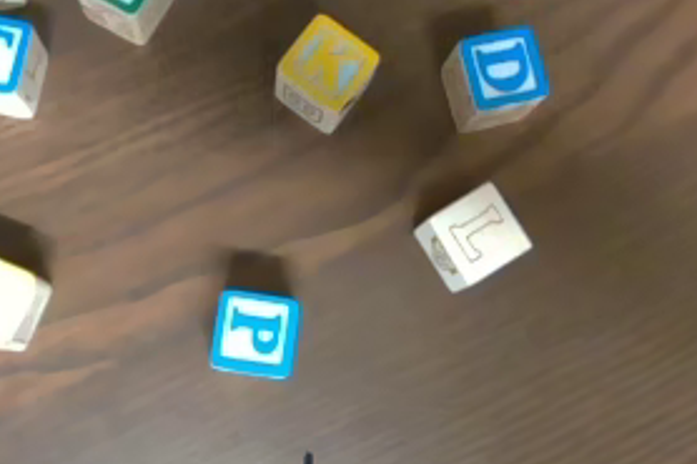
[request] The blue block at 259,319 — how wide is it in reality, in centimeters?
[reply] 3.0 cm
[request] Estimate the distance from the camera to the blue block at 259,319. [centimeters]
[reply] 30.7 cm
